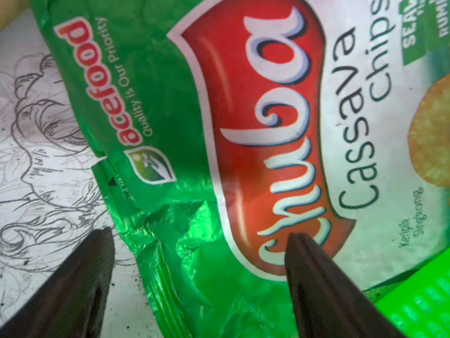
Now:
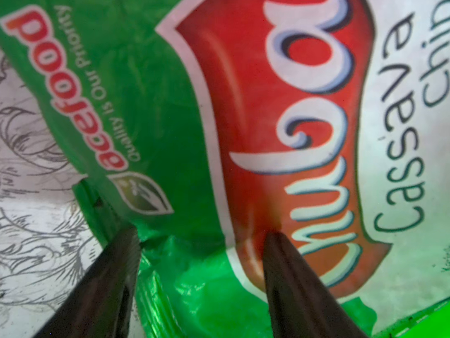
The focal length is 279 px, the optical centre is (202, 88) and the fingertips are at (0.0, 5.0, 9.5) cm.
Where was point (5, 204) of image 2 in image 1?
[34, 180]
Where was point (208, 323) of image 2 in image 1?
[203, 288]
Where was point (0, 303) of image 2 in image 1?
[23, 270]
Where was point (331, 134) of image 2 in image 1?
[297, 117]
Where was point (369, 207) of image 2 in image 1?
[334, 185]
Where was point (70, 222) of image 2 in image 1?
[87, 197]
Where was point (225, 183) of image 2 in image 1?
[217, 153]
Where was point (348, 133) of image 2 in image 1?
[311, 118]
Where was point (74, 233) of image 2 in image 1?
[90, 207]
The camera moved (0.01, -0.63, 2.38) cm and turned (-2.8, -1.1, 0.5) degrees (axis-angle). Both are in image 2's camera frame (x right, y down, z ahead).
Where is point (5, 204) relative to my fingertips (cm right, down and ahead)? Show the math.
Match in image 1: (34, 180)
Lens distortion: small
Without the rotation = (34, 180) rotated by (2.8, 1.1, -0.5) degrees = (44, 166)
Disparity in x = 44 − 5 = 39 px
Pixels from centre = 44 − 202 = -158 px
Depth = (focal length × move right − pixels from centre × move ahead) ÷ disparity = (279 × 0.01 − (-158) × 2.38) ÷ 39 = (2.79 − (-376.04)) ÷ 39 = 378.83 ÷ 39 = 9.7 cm
Right of the camera ≈ -6.8 cm
Down from the camera ≈ 3.8 cm
Offset = (right, down, depth) − fingertips = (-6.8, 3.8, 9.7) − (0.0, 5.0, 9.5) = (-6.8, -1.2, 0.2) cm
Between the fingers? no
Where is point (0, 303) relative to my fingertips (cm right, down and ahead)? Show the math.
Match in image 1: (23, 270)
Lens distortion: small
Without the rotation = (23, 270) rotated by (2.8, 1.1, -0.5) degrees = (37, 251)
Disparity in y = 251 − 303 = -52 px
Pixels from centre = 251 − 88 = 163 px
Depth = (focal length × move down − pixels from centre × move ahead) ÷ disparity = (279 × (-0.63) − 163 × 2.38) ÷ (-52) = (-175.77 − 387.94) ÷ (-52) = -563.71 ÷ (-52) = 10.8 cm
Right of the camera ≈ -7.8 cm
Down from the camera ≈ 7.8 cm
Offset = (right, down, depth) − fingertips = (-7.8, 7.8, 10.8) − (0.0, 5.0, 9.5) = (-7.8, 2.8, 1.3) cm
Between the fingers? no
